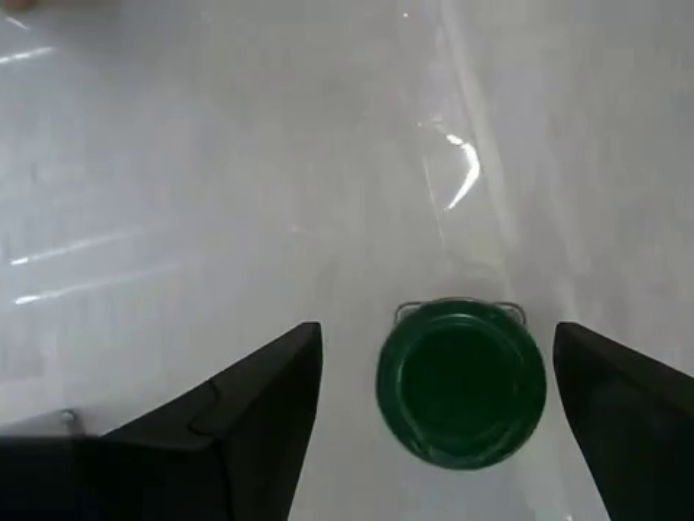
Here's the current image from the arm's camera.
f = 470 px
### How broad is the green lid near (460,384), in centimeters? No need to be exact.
4 centimeters.

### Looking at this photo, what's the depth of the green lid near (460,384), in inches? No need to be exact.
5 inches.

